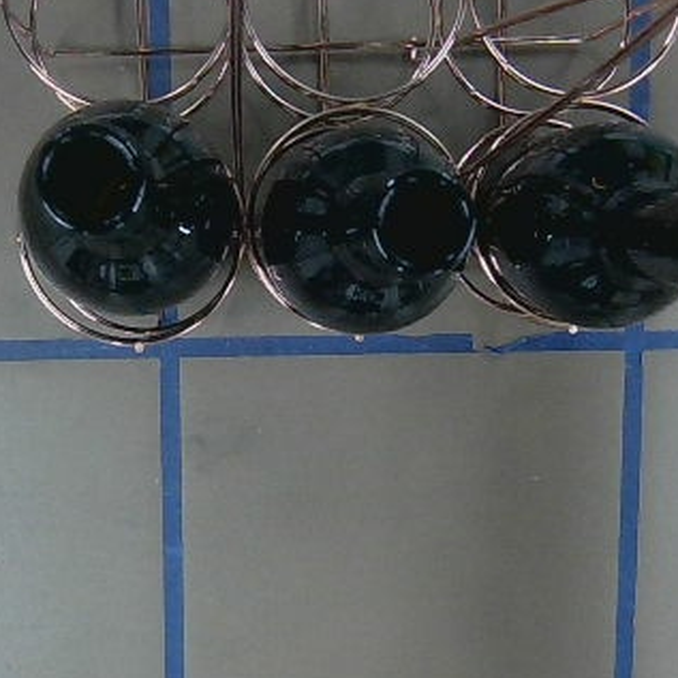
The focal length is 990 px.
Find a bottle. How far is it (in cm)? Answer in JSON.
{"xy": [606, 223], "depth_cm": 32.1}
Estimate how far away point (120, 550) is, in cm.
50.0
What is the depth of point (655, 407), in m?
0.511
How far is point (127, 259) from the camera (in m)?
0.312
